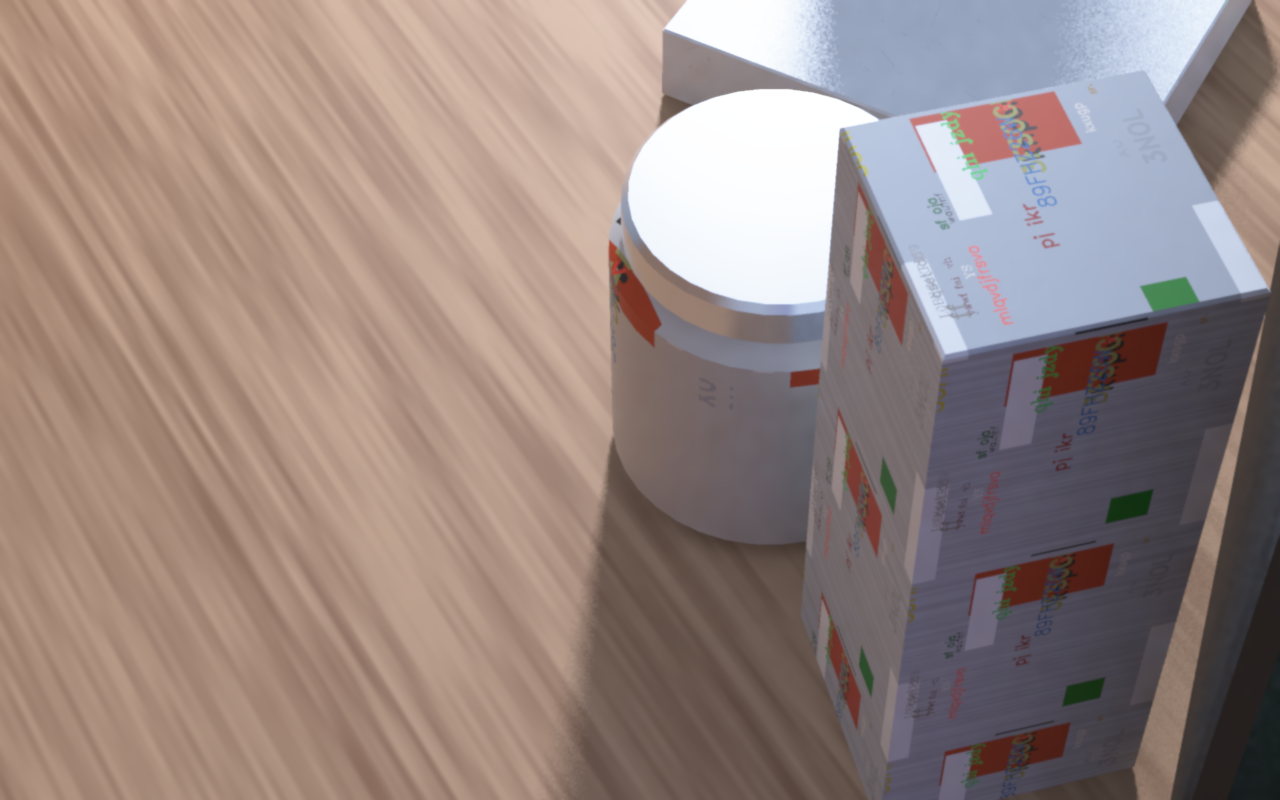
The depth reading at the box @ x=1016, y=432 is 52.1 cm.
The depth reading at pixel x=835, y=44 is 78.9 cm.
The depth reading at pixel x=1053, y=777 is 64.4 cm.
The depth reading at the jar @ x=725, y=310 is 62.4 cm.
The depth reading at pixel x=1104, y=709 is 62.3 cm.
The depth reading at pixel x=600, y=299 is 75.9 cm.
